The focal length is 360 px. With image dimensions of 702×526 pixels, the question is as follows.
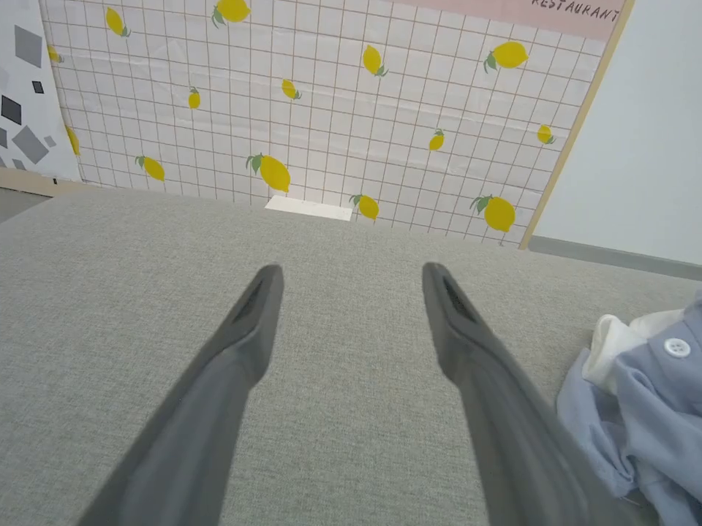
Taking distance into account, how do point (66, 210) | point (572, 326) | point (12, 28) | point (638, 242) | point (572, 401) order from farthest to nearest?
point (638, 242) > point (12, 28) > point (66, 210) > point (572, 326) > point (572, 401)

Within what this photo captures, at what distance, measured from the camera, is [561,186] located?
1.043 metres

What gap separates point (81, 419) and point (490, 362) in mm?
221

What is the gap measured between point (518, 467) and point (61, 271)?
0.349 m

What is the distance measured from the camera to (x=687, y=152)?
959mm

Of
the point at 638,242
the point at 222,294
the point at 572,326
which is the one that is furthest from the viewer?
the point at 638,242

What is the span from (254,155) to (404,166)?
0.379 metres

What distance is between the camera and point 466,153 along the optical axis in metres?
0.839

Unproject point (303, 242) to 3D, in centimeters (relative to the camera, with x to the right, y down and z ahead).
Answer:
(-4.9, -2.2, 36.7)

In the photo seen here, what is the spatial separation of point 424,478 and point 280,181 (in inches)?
32.79

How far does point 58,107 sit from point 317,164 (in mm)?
693

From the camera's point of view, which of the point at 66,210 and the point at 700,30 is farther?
the point at 700,30

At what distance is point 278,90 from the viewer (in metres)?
0.796

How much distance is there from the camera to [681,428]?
18.6 centimetres

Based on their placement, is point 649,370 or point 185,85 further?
point 185,85

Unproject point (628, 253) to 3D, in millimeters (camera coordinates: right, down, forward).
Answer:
(888, -30, 1145)

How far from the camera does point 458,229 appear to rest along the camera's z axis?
3.081ft

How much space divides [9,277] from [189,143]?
0.709 metres

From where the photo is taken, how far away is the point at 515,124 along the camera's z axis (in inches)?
31.21

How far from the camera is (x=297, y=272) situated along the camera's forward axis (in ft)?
1.045

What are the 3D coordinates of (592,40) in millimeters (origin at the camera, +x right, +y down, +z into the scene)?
(486, -448, 692)

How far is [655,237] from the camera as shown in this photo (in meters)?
1.108

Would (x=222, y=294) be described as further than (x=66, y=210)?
No
